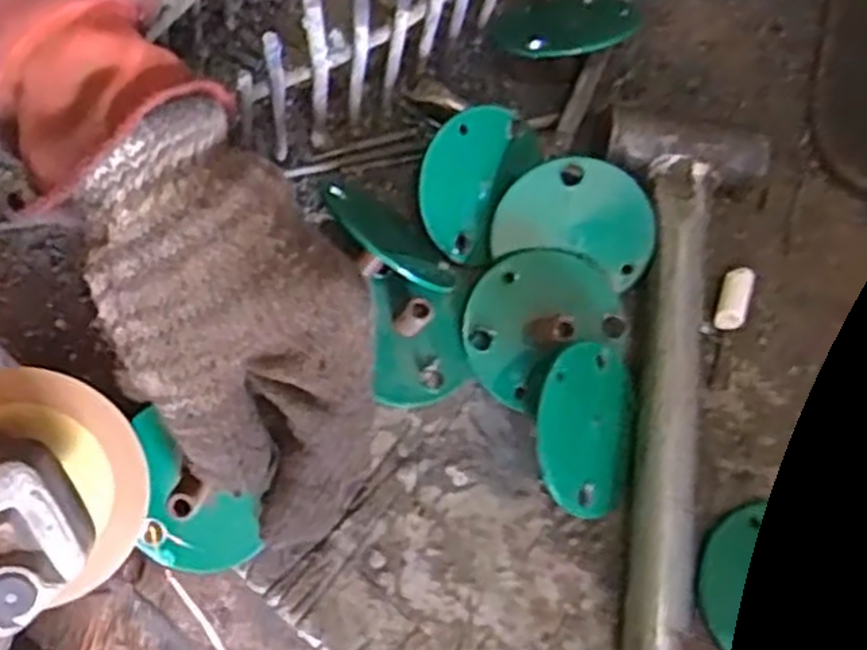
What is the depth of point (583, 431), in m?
0.34
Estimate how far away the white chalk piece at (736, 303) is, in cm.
39.3
